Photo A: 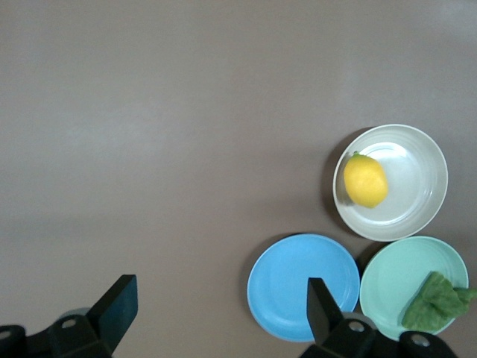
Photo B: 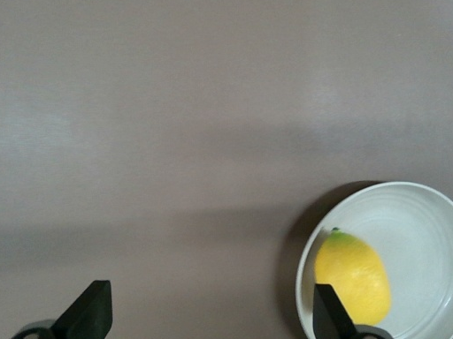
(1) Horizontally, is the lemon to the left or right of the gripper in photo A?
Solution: right
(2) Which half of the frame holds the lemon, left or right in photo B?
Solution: right
